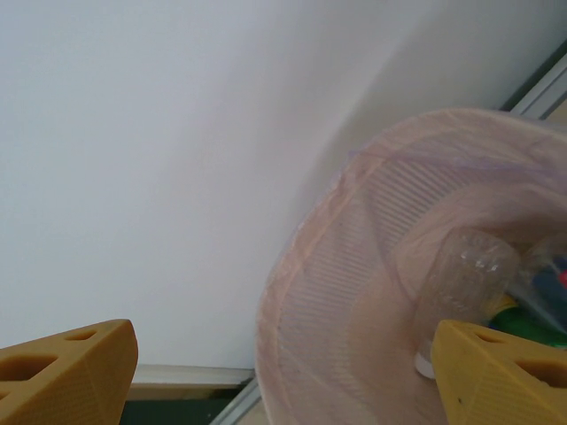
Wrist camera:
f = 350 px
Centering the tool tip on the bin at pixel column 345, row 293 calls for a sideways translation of 5.8 centimeters right.
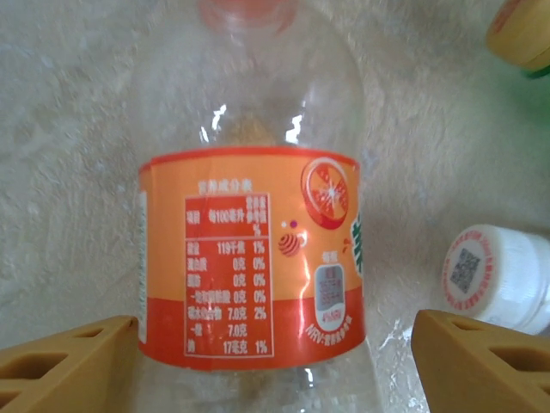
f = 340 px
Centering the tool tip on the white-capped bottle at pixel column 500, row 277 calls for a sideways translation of 5.9 centimeters right.
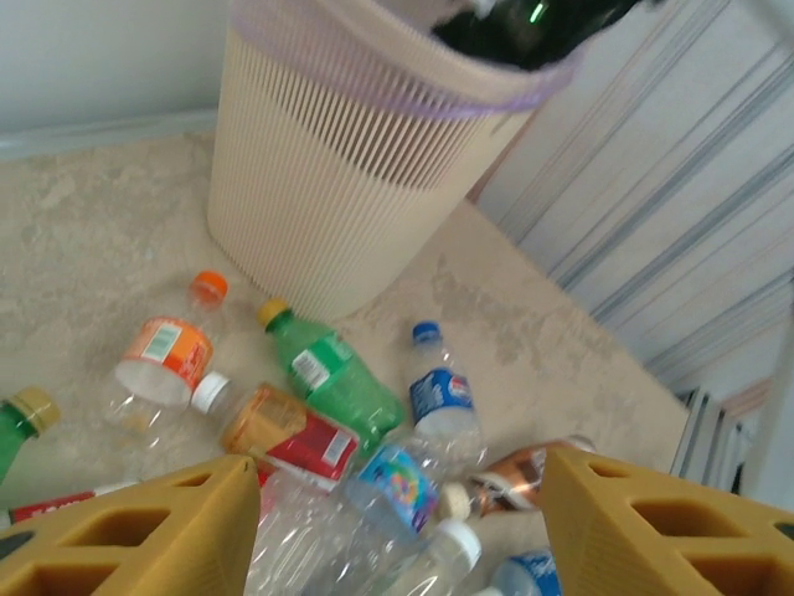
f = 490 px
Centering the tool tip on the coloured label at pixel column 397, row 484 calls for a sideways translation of 0.2 centimeters right.
